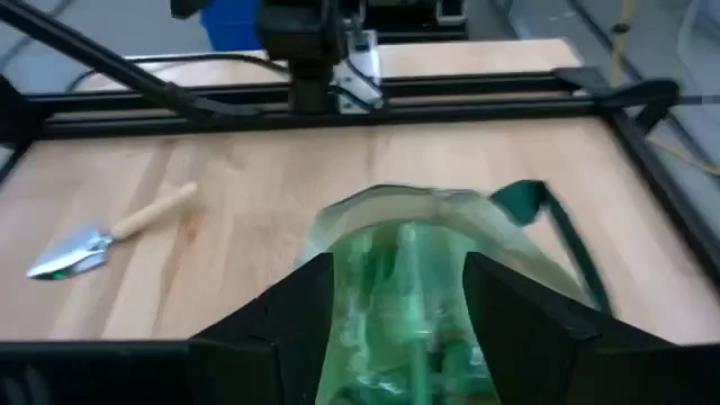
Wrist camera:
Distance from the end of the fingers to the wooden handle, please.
Around 33.8 cm.
